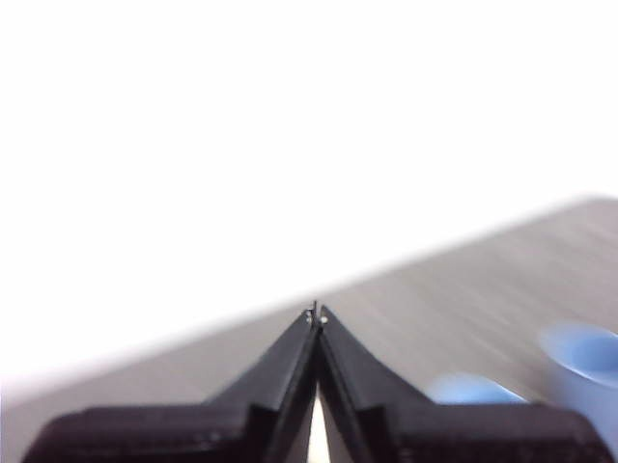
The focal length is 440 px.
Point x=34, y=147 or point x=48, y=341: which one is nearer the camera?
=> point x=34, y=147
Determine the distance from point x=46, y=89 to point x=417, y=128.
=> 59.7 centimeters
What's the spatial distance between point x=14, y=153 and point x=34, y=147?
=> 2.6 centimeters
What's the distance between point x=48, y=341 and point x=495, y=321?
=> 71.2 centimeters
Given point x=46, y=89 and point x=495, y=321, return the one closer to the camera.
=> point x=46, y=89
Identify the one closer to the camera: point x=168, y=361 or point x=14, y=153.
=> point x=14, y=153
